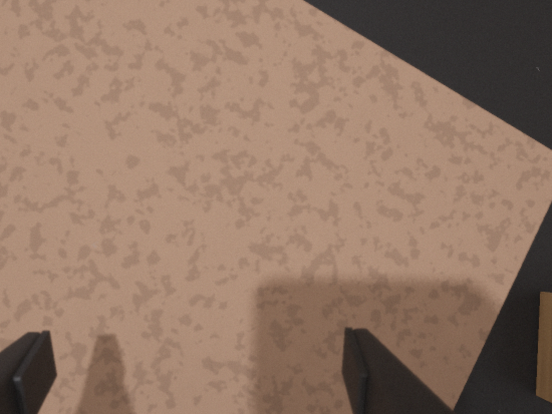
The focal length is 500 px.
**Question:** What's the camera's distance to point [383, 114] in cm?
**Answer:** 14.6 centimeters

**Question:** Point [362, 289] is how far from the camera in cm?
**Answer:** 14.2 centimeters

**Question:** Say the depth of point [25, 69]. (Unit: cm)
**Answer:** 13.0 centimeters

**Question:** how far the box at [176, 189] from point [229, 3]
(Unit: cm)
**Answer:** 5.6 centimeters

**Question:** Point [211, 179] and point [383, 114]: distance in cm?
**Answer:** 5.4 centimeters

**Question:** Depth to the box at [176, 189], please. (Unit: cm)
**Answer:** 13.5 centimeters

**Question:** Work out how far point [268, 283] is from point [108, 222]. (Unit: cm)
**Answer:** 4.6 centimeters

